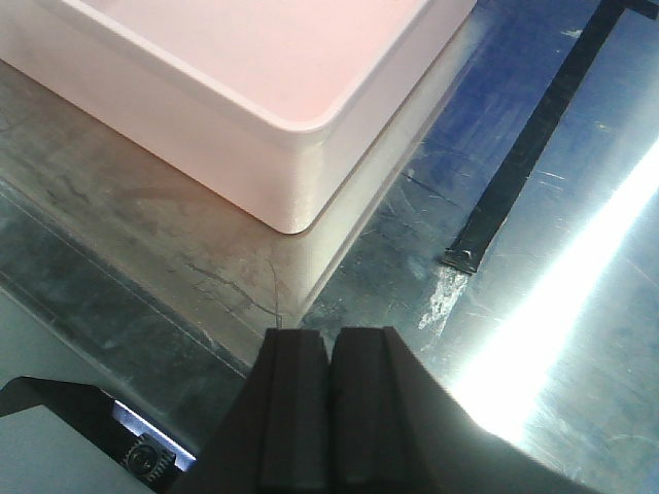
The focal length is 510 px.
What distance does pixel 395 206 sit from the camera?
0.882 feet

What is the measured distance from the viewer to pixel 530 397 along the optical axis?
22.4 cm

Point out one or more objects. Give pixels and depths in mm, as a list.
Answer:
- shiny dark shelf (535, 308): 245 mm

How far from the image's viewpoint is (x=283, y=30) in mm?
317

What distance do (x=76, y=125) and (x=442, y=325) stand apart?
21.4 cm

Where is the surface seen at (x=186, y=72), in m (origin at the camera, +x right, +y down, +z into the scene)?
(-0.046, -0.052, 0.168)

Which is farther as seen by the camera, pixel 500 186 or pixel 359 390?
pixel 500 186

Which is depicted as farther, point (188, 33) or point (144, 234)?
point (188, 33)

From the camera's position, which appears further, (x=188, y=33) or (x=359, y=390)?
(x=188, y=33)

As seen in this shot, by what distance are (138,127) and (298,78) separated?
100 millimetres

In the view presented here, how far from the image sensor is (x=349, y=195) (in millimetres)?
269

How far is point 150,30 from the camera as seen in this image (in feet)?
1.005

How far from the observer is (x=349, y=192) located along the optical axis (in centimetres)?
27.0

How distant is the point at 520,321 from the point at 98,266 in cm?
19.8

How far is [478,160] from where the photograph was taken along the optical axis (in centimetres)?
29.0

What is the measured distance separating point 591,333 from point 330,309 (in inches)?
4.86

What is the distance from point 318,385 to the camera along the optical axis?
0.292 feet

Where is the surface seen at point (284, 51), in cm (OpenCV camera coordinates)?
(-2.6, -10.9, 30.8)
